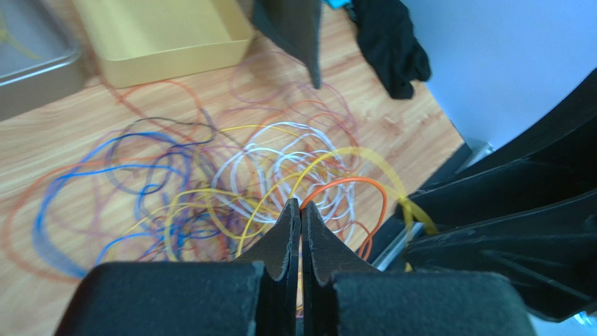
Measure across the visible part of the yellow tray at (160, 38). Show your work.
True span ≈ 18.4 cm
Edge pixels: (92, 43), (248, 43)
Span in the image = 248 - 92 = 156 px
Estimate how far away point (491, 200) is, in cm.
16.1
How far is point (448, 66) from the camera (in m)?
0.622
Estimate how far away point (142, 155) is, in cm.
34.5
